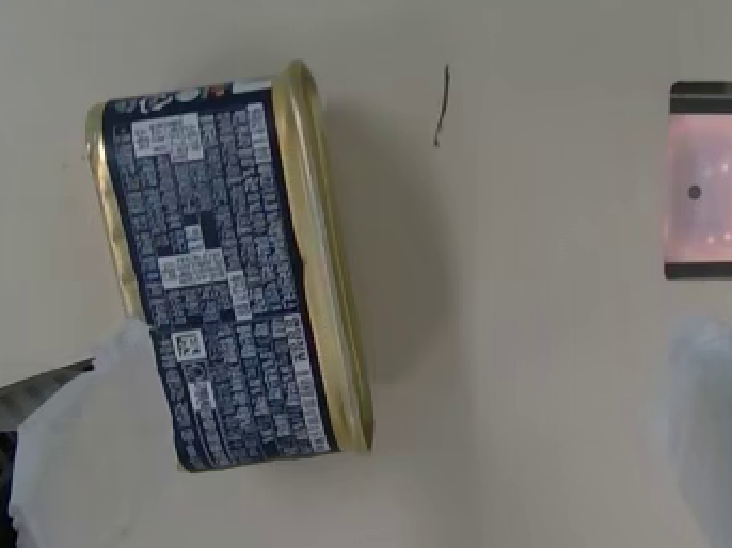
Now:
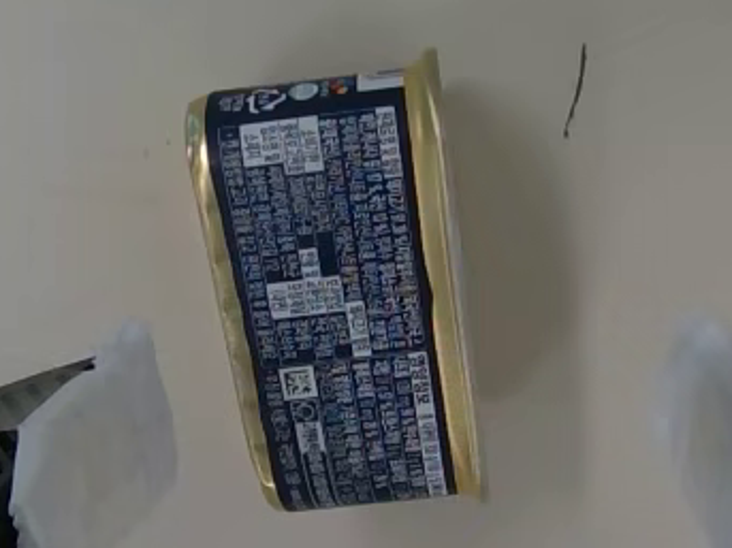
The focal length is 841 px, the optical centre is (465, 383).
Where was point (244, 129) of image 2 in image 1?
[135, 125]
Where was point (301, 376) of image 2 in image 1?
[191, 339]
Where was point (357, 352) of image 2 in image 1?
[239, 316]
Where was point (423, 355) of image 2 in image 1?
[297, 316]
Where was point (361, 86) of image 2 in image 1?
[236, 89]
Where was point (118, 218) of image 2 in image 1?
[40, 224]
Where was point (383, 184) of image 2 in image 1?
[255, 168]
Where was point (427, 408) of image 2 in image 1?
[304, 365]
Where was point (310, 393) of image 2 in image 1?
[199, 354]
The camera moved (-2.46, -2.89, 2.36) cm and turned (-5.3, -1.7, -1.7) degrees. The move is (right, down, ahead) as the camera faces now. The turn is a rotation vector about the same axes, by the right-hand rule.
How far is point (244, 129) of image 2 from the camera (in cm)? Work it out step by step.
Same point in image 1: (135, 125)
Lens distortion: small
Without the rotation = (135, 125) rotated by (5.3, 1.7, 1.7) degrees = (162, 31)
Parallax in y = 31 - 129 = -98 px
Pixels from centre = 31 - 383 = -352 px
Depth = (focal length * move down - pixels from centre * move ahead) / parallax = (841 * (-2.89) - (-352) * 2.36) / (-98) = (-2430.49 - (-830.72)) / (-98) = -1599.77 / (-98) = 16.3 cm
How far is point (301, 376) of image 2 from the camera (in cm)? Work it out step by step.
Same point in image 1: (191, 339)
Lens distortion: small
Without the rotation = (191, 339) rotated by (5.3, 1.7, 1.7) degrees = (218, 253)
Parallax in y = 253 - 376 = -123 px
Pixels from centre = 253 - 383 = -130 px
Depth = (focal length * move down - pixels from centre * move ahead) / parallax = (841 * (-2.89) - (-130) * 2.36) / (-123) = (-2430.49 - (-306.8)) / (-123) = -2123.69 / (-123) = 17.3 cm
